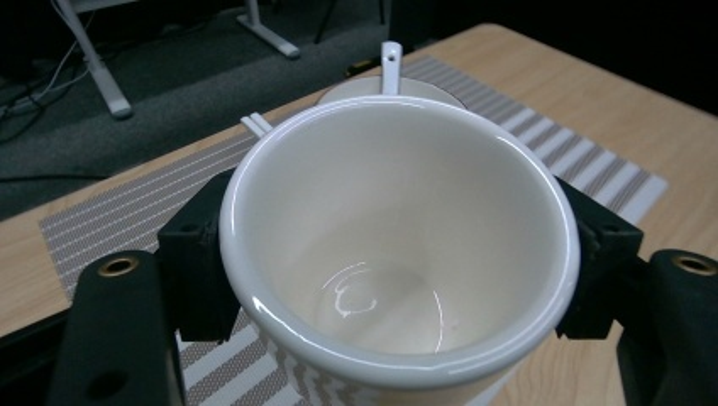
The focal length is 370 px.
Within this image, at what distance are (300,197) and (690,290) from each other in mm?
83

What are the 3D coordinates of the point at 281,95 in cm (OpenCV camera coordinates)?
(-33.0, -46.0, 156.6)

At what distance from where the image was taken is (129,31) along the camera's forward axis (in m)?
1.826

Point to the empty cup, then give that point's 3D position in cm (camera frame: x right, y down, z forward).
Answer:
(398,246), at (1.3, 1.4, 12.3)

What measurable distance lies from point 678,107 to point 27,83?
2.176 meters

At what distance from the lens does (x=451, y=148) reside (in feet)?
0.319

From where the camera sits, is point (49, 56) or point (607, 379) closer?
point (607, 379)

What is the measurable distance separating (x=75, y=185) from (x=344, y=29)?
146.4 centimetres

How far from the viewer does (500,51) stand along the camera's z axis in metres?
0.493

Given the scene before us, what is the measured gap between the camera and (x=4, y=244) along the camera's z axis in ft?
0.883

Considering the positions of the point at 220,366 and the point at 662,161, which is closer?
the point at 220,366

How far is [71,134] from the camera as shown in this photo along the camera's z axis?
137.4cm

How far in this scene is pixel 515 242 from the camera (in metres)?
0.088

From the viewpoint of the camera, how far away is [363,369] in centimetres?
5.4

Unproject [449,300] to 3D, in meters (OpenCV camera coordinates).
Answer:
(0.028, 0.030, 0.112)

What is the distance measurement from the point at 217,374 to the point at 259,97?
1.486 meters

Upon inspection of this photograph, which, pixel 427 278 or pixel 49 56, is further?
pixel 49 56

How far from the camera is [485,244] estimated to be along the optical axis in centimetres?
9.8
